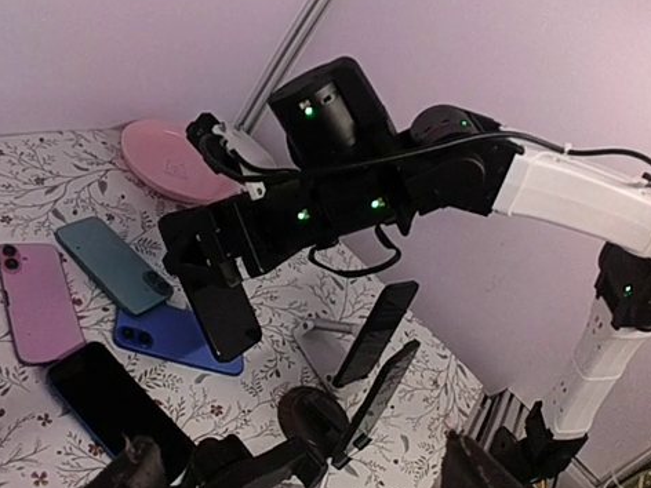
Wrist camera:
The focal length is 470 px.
the blue phone at 120,272 distance (gripper tips) = 44.7 centimeters
the black phone at 117,412 fingertip range = 33.7 centimeters
